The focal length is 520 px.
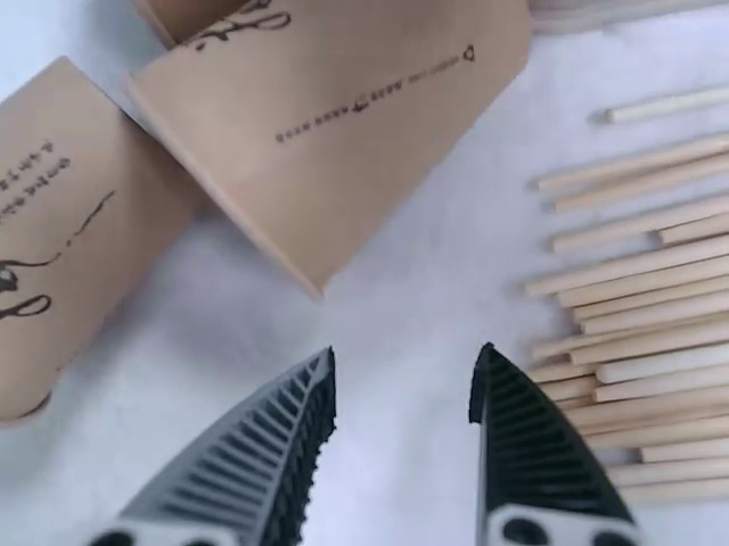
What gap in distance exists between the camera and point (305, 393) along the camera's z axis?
0.371 ft

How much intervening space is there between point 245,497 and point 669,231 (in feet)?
0.404

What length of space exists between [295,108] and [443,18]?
0.126ft

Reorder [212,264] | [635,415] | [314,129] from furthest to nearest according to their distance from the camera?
[212,264] → [635,415] → [314,129]

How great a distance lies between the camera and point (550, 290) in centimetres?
14.2

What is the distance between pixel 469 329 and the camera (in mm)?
150

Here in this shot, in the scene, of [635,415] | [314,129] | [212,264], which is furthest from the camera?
[212,264]

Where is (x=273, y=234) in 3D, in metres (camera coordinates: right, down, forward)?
(-0.016, -0.006, 0.105)

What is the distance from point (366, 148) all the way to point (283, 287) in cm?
6.2

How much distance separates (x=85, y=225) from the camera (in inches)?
4.77

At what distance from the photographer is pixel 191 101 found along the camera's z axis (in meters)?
0.101

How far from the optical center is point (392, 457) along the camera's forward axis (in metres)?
0.152

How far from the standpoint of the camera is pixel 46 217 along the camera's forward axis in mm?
116

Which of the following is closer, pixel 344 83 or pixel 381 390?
pixel 344 83

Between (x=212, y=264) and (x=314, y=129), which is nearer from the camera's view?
(x=314, y=129)

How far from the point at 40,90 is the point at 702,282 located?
168mm

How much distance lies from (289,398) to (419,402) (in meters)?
0.053

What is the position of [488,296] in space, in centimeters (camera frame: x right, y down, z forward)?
(3.9, 0.9, 15.0)

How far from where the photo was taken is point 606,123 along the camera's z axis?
0.147 m

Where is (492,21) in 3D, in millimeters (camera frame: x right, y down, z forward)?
(31, -55, 117)

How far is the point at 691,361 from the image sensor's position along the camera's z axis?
0.131m
